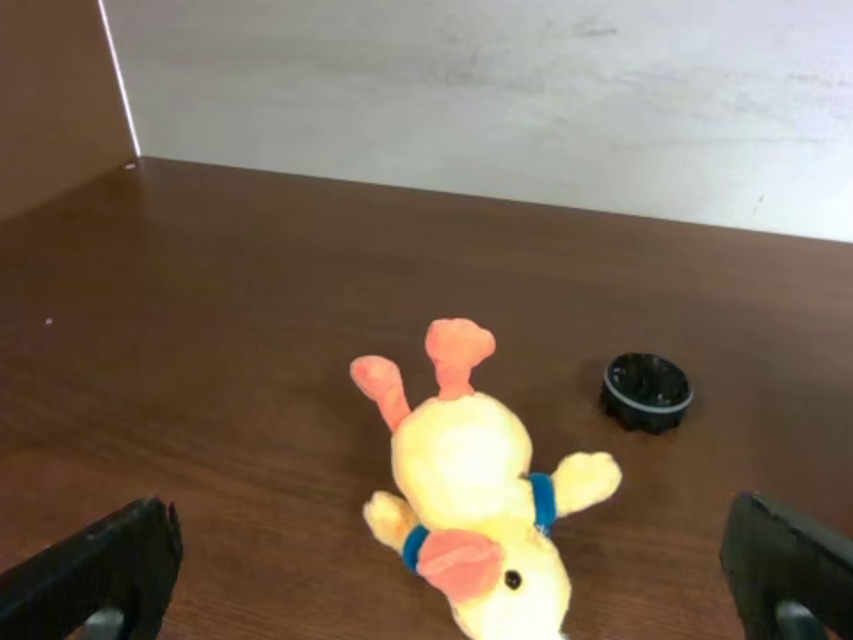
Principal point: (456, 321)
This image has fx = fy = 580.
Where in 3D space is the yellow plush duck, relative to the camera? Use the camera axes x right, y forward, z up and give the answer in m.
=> (0.004, 0.239, -0.085)
